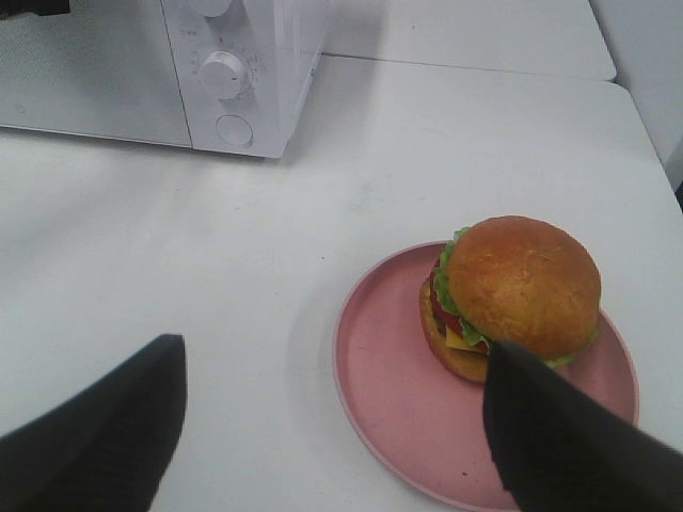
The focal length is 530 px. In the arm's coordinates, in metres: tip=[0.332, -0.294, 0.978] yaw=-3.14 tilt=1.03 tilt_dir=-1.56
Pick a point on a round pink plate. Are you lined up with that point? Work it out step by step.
Round pink plate: pixel (395, 373)
Where the gripper would land if lowered vertically: below the picture
Gap right in the picture ≈ 0.042 m
Gap up in the picture ≈ 0.107 m
Picture right, in the arm's axes = (cos(yaw), sin(yaw)) = (cos(-3.14), sin(-3.14)) = (-1.000, -0.002)
Picture up, in the arm's axes = (-sin(yaw), cos(yaw)) = (0.002, -1.000)
Move = gap right · picture right + gap up · picture up = 0.042 · (-1.000, -0.002) + 0.107 · (0.002, -1.000) = (-0.042, -0.107) m
Goal = tip + move = (0.332, -0.294) + (-0.042, -0.107) = (0.290, -0.401) m
Length of the move = √((-0.042)² + (-0.107)²) = 0.115 m
Lined up (within 0.02 m)? 0.115 ≥ 0.02, so no
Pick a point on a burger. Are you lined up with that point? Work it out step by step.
Burger: pixel (518, 289)
Where the gripper would land if lowered vertically: below the picture
Gap right in the picture ≈ 0.105 m
Gap up in the picture ≈ 0.117 m
Picture right, in the arm's axes = (cos(yaw), sin(yaw)) = (cos(-3.14), sin(-3.14)) = (-1.000, -0.002)
Picture up, in the arm's axes = (-sin(yaw), cos(yaw)) = (0.002, -1.000)
Move = gap right · picture right + gap up · picture up = 0.105 · (-1.000, -0.002) + 0.117 · (0.002, -1.000) = (-0.105, -0.117) m
Goal = tip + move = (0.332, -0.294) + (-0.105, -0.117) = (0.227, -0.411) m
Length of the move = √((-0.105)² + (-0.117)²) = 0.157 m
Lined up (within 0.02 m)? 0.157 ≥ 0.02, so no
